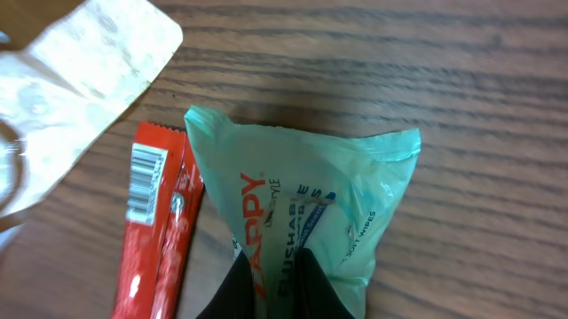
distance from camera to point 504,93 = 11.1 cm.
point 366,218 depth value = 11.2 cm.
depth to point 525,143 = 11.1 cm.
